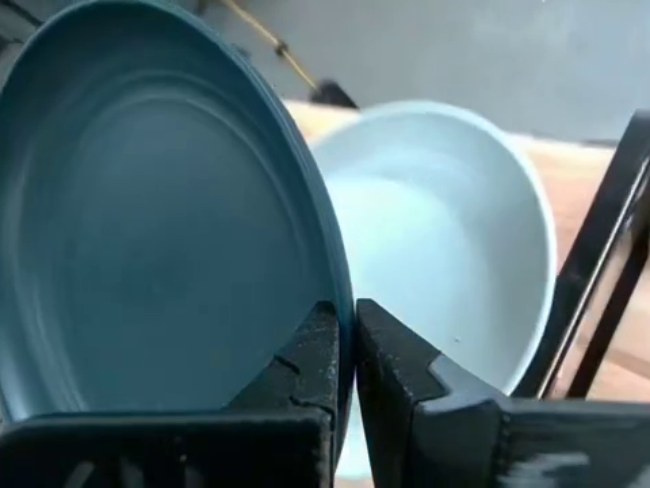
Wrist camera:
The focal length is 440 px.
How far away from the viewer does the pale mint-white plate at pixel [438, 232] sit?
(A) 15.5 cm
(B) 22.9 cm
(B) 22.9 cm

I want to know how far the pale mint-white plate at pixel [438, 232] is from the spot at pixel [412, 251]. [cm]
1.7 cm

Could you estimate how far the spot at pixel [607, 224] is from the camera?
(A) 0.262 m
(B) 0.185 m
(B) 0.185 m

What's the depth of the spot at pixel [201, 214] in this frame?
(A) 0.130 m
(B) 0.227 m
(A) 0.130 m

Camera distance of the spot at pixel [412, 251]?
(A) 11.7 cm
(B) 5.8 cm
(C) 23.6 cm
(C) 23.6 cm

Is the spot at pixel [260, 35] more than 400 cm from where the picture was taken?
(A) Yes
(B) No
(B) No

